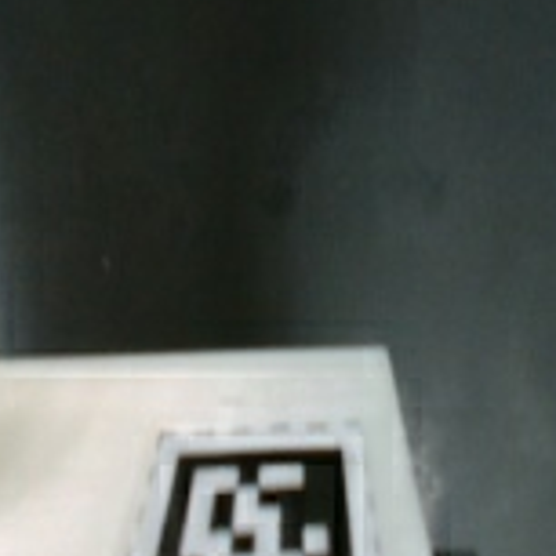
**The spot at pixel <238, 19> — depth? Use metres. Use a full sentence.**
The spot at pixel <238, 19> lies at roughly 0.124 m from the camera.

**What's the straight distance from the spot at pixel <416, 118> over to the spot at pixel <401, 183>? Use metres. Use a full sentence.**
The Euclidean distance from the spot at pixel <416, 118> to the spot at pixel <401, 183> measures 0.009 m.

**How far away does the spot at pixel <503, 187> sit from the point where this was shot? Use metres. Use a full sentence.**
The image puts the spot at pixel <503, 187> at a depth of 0.129 m.

